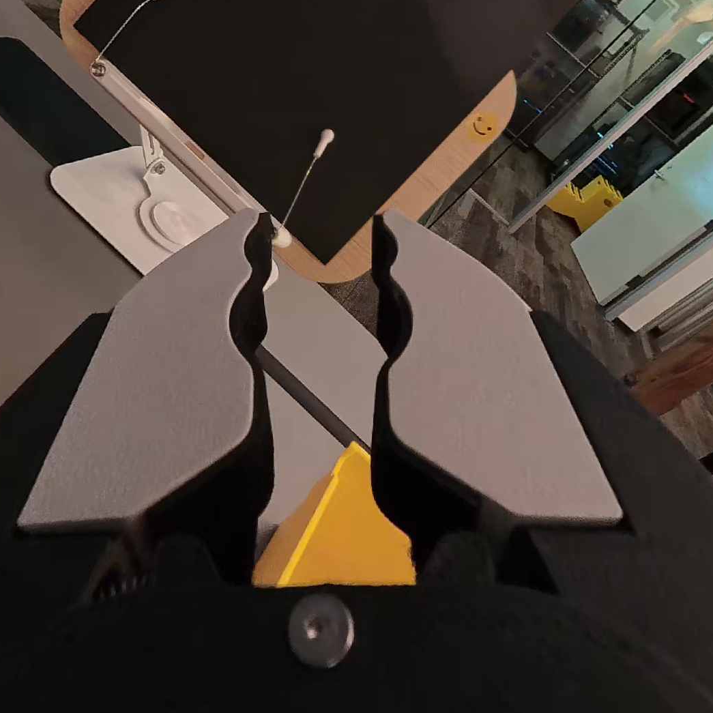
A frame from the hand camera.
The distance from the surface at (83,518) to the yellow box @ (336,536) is 39.4 centimetres.
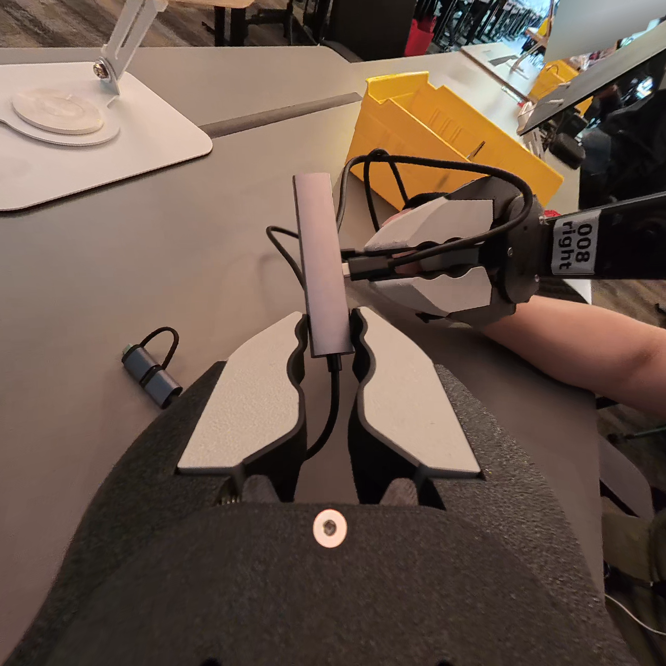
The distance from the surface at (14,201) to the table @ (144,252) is 8.9 centimetres.
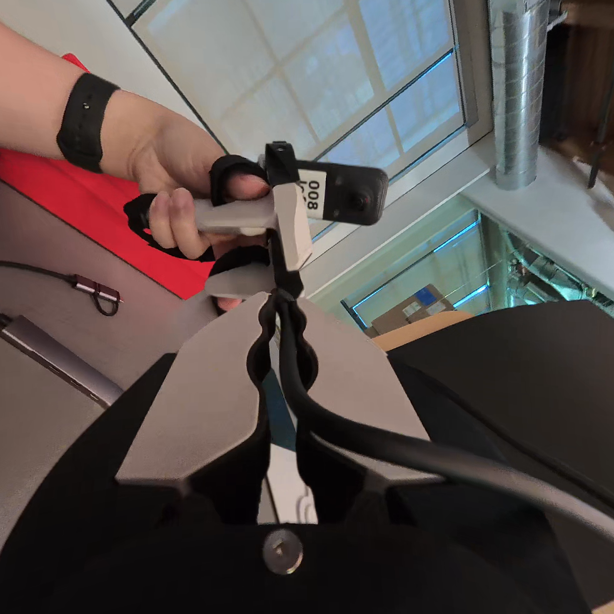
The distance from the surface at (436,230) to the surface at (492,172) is 70.6 centimetres.
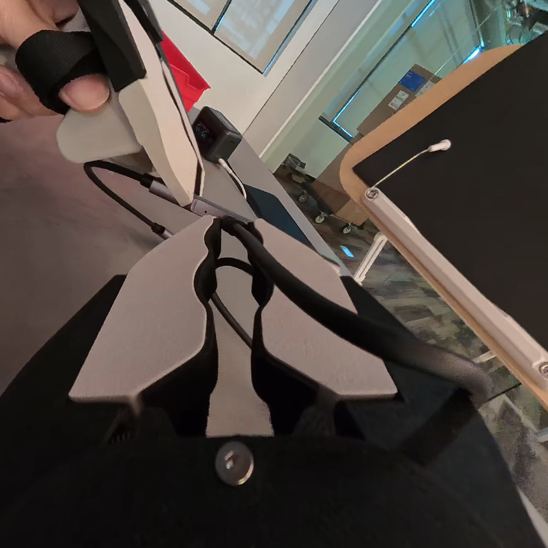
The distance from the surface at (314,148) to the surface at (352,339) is 464.4 centimetres.
